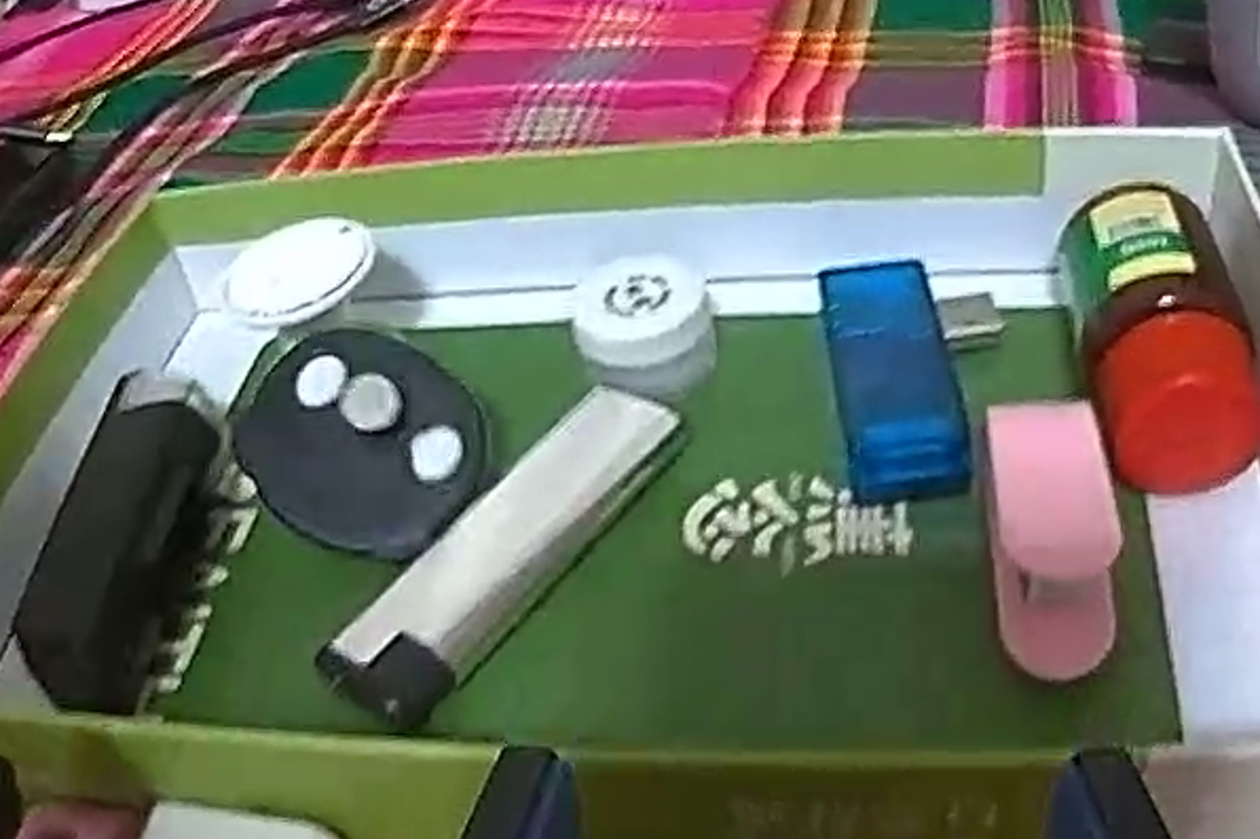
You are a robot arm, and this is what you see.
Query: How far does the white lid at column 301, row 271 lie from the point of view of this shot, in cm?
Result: 24.3 cm.
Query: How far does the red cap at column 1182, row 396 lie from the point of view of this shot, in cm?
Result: 20.7 cm.
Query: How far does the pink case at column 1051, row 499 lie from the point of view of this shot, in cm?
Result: 19.3 cm.
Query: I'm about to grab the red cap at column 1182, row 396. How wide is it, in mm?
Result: 27 mm.
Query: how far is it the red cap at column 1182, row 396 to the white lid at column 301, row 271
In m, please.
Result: 0.167 m.
